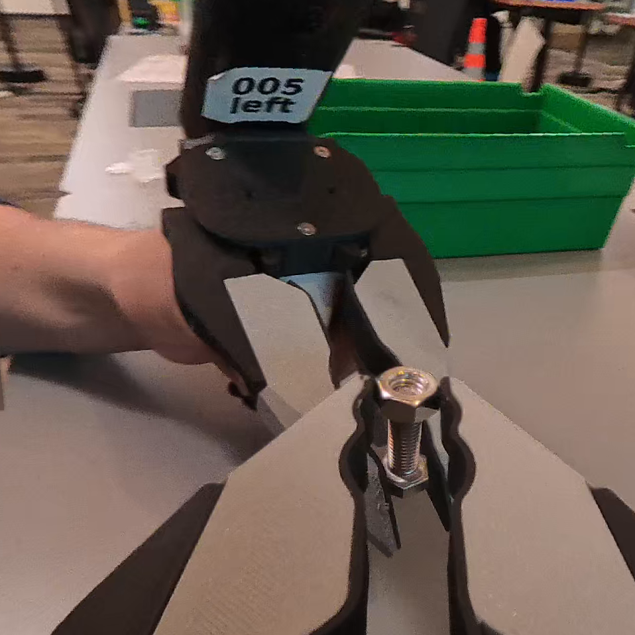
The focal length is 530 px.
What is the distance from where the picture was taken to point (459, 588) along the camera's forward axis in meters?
0.067

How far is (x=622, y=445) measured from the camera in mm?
268

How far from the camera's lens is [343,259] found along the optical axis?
20.9 centimetres

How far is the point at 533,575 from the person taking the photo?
67mm

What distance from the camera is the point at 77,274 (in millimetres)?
306

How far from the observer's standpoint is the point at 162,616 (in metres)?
0.068

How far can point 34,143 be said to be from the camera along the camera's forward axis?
144.86 inches

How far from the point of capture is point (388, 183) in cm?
43.8
